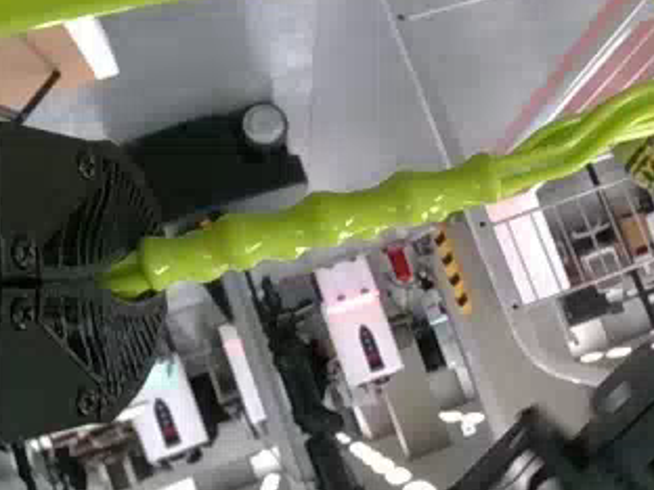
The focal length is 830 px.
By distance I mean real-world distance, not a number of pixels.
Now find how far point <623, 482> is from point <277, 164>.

2.52 m.

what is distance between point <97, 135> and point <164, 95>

0.28 m.

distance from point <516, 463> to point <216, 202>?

2.43 m.

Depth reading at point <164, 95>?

2.57 m.

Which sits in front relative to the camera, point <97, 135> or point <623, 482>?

Point <623, 482>.

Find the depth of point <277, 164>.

2.82 m.

